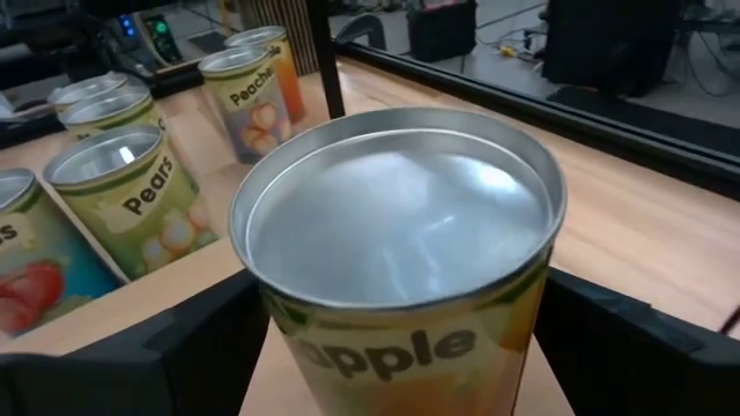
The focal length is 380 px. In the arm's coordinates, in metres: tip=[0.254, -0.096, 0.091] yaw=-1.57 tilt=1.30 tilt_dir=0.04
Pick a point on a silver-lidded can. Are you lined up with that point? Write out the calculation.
Silver-lidded can: at (237, 69)
Where the gripper would land if it went straight down: (404, 274)
Error right in the image ≈ -0.125 m
Error up in the image ≈ 0.260 m
Image right, in the arm's axes = (cos(yaw), sin(yaw)) = (cos(-1.57), sin(-1.57)) = (0.001, -1.000)
Image up, in the arm's axes = (-sin(yaw), cos(yaw)) = (1.000, 0.001)
Move = error right × image right + error up × image up = -0.125 × (0.001, -1.000) + 0.260 × (1.000, 0.001) = (0.260, 0.125) m
New position = tip + move = (0.254, -0.096) + (0.260, 0.125) = (0.514, 0.029) m
Length of the move = √(0.260² + 0.125²) = 0.288 m
Lined up (within 0.02 m)? 0.288 ≥ 0.02, so no
